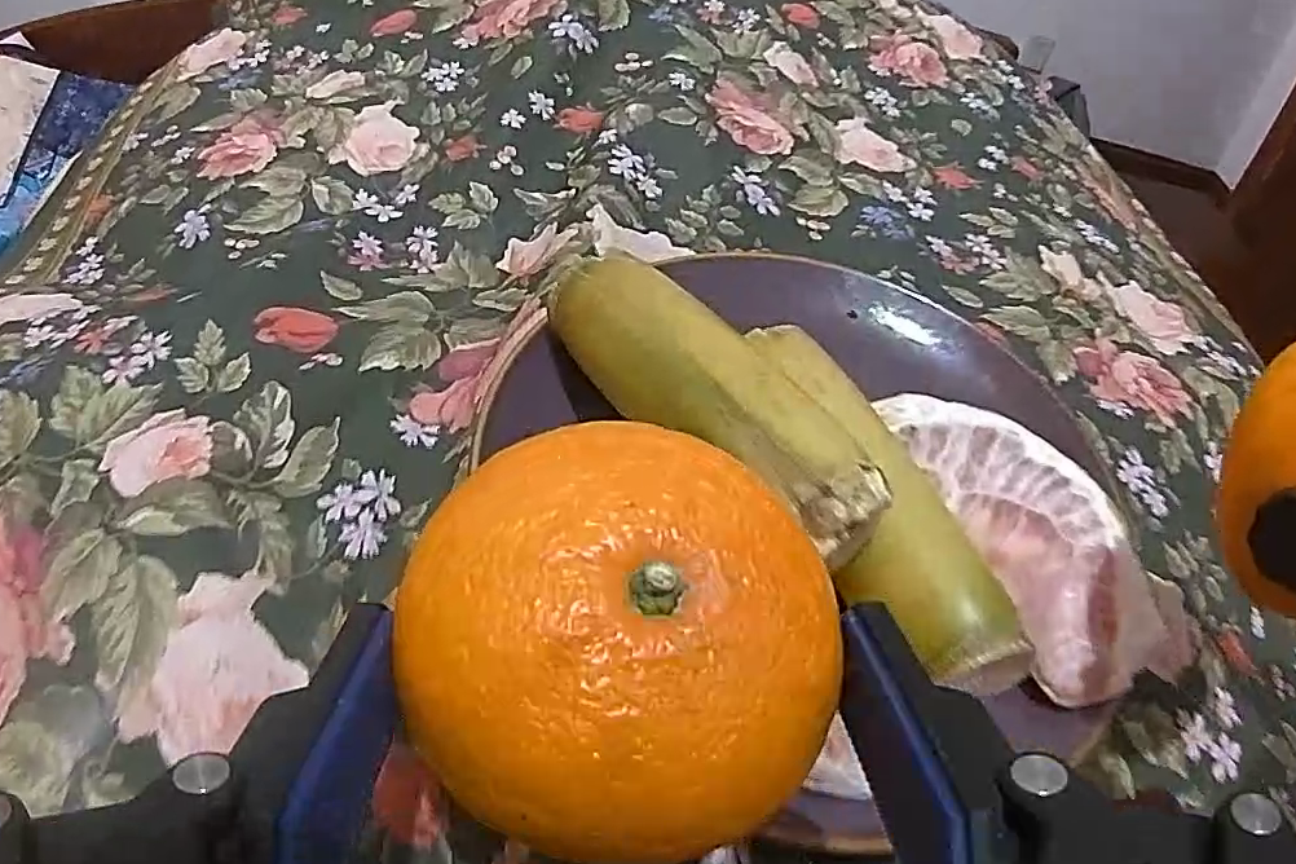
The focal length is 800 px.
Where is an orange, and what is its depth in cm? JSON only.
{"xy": [618, 615], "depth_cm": 9.2}
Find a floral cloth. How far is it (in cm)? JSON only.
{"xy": [36, 545], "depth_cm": 15.3}
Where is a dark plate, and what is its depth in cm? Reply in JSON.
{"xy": [891, 340], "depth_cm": 25.8}
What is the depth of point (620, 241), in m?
0.282
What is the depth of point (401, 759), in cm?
15.1
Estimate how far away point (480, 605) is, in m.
0.094
